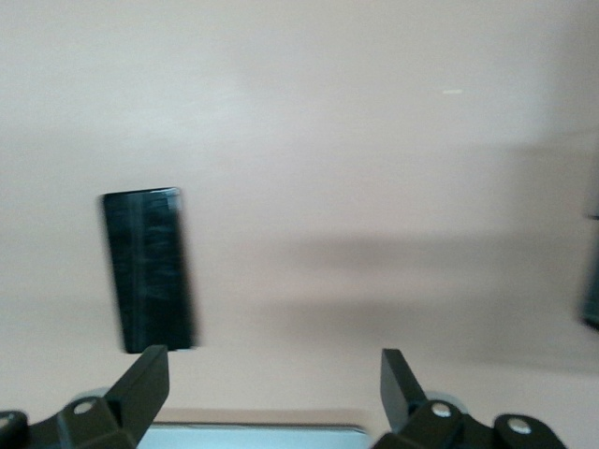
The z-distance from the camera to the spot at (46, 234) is 13.8 inches.
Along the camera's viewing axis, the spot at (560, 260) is 13.6 inches out.
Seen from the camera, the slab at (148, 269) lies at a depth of 13.8 inches.
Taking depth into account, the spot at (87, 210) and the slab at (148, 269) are 3.2 inches apart.
